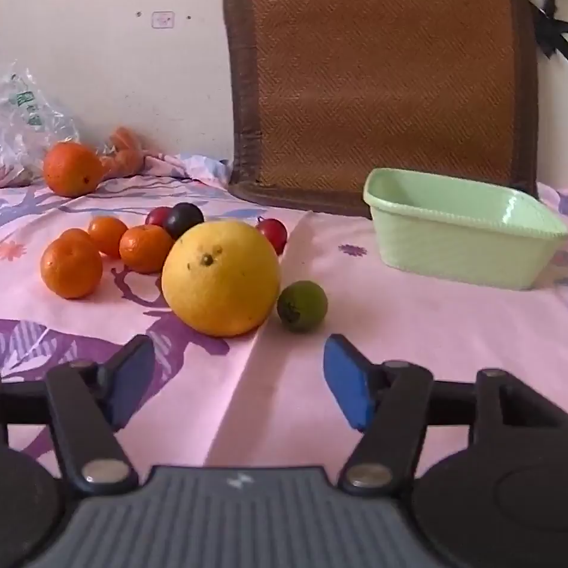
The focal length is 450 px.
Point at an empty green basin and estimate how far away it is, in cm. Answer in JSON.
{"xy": [462, 227], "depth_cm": 28.8}
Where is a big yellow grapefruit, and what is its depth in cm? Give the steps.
Location: (221, 278)
Edges: (196, 330), (249, 224)
Apparent size = sqrt((249 - 196)**2 + (330 - 224)**2) = 119 px
Physical size ~ 6.2 cm
Distance from the camera = focal length * physical size / apparent size = 450 * 6.2 / 119 = 23.4 cm
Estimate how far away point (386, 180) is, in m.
0.439
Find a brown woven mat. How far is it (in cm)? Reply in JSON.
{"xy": [378, 75], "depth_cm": 48.6}
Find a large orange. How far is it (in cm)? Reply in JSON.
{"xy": [72, 169], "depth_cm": 45.6}
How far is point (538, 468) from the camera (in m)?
0.049
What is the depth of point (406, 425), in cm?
6.8
